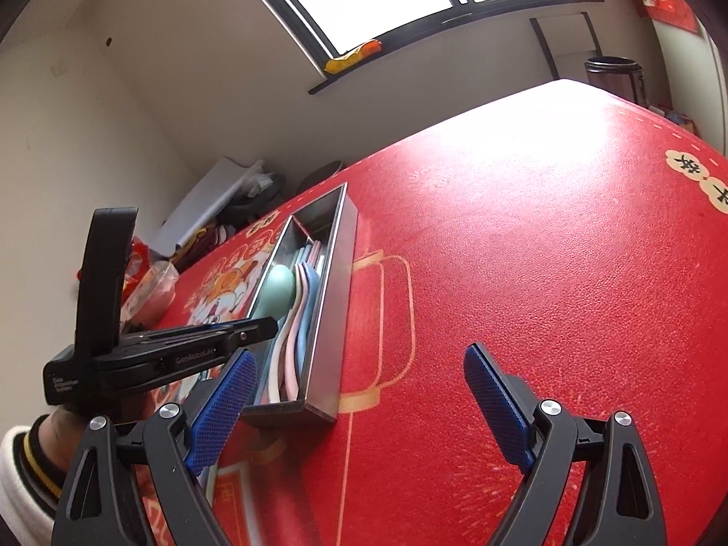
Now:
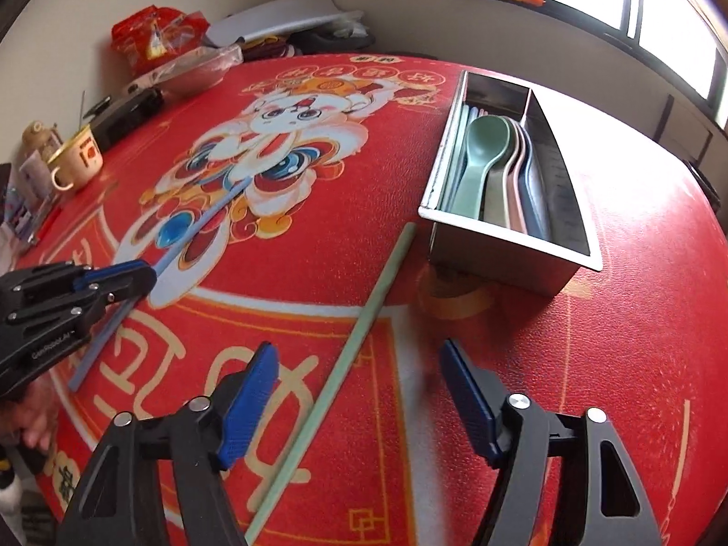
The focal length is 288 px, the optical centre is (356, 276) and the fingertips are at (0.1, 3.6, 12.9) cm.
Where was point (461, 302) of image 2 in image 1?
[269, 451]
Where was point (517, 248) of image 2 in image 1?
[274, 415]
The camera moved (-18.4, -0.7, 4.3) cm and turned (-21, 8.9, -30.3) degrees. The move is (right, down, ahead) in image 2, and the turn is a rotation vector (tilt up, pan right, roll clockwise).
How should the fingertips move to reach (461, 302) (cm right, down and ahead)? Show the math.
In image 1: (269, 451)
Lens distortion: too large to triangulate
Estimated depth ≈ 14.3 cm
Right of the camera ≈ 5.5 cm
Down from the camera ≈ 1.4 cm
Offset = (right, down, depth) − fingertips = (5.5, 1.4, 14.3) − (0.1, 3.6, 12.9) = (5.4, -2.2, 1.4) cm
Between the fingers? no
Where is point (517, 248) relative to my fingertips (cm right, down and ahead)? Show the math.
In image 1: (274, 415)
Lens distortion: too large to triangulate
Estimated depth ≈ 12.0 cm
Right of the camera ≈ 7.6 cm
Down from the camera ≈ -1.3 cm
Offset = (right, down, depth) − fingertips = (7.6, -1.3, 12.0) − (0.1, 3.6, 12.9) = (7.5, -4.9, -0.9) cm
Between the fingers? no
